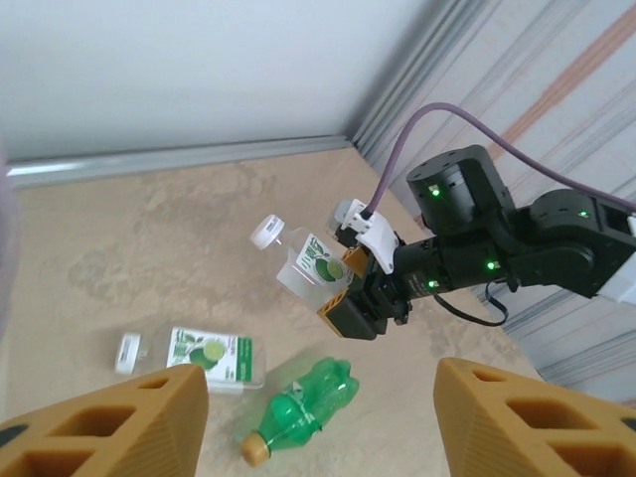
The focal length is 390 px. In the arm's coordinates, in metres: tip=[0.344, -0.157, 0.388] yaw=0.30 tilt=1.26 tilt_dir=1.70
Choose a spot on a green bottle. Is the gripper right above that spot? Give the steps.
Green bottle: pixel (299, 411)
Going straight down, the gripper lands: below the picture
Gap right in the picture ≈ 0.139 m
Gap up in the picture ≈ 0.112 m
Picture right, in the arm's axes = (cos(yaw), sin(yaw)) = (cos(0.30), sin(0.30)) = (0.955, 0.296)
Picture up, in the arm's axes = (-sin(yaw), cos(yaw)) = (-0.296, 0.955)
Move = gap right × picture right + gap up × picture up = 0.139 × (0.955, 0.296) + 0.112 × (-0.296, 0.955) = (0.100, 0.148) m
Goal = tip + move = (0.344, -0.157) + (0.100, 0.148) = (0.444, -0.009) m
Distance to move = √(0.100² + 0.148²) = 0.179 m
Lined up (within 0.02 m)? 0.179 ≥ 0.02, so no
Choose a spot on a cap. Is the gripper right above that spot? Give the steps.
Cap: pixel (270, 228)
Going straight down, the gripper lands: below the picture
Gap right in the picture ≈ 0.048 m
Gap up in the picture ≈ 0.254 m
Picture right, in the arm's axes = (cos(yaw), sin(yaw)) = (cos(0.30), sin(0.30)) = (0.955, 0.296)
Picture up, in the arm's axes = (-sin(yaw), cos(yaw)) = (-0.296, 0.955)
Move = gap right × picture right + gap up × picture up = 0.048 × (0.955, 0.296) + 0.254 × (-0.296, 0.955) = (-0.029, 0.257) m
Goal = tip + move = (0.344, -0.157) + (-0.029, 0.257) = (0.315, 0.100) m
Distance to move = √((-0.029)² + 0.257²) = 0.259 m
Lined up (within 0.02 m)? 0.259 ≥ 0.02, so no
